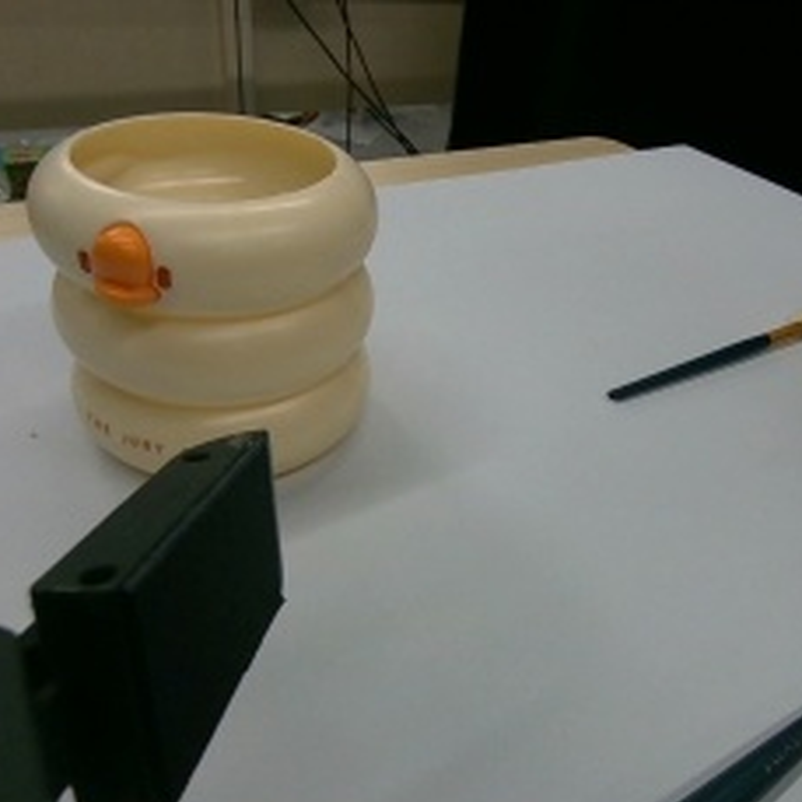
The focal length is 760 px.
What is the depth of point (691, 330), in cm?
39.9
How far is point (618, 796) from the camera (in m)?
0.19
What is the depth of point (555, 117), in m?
1.43
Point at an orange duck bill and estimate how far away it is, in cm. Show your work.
Pixel: (124, 264)
Opposite edges: (103, 231), (143, 301)
Apparent size = √((143 − 103)² + (301 − 231)²) = 81 px
True size ≈ 2.0 cm
Depth = focal length × true size / apparent size = 760 × 2.0 / 81 = 18.8 cm
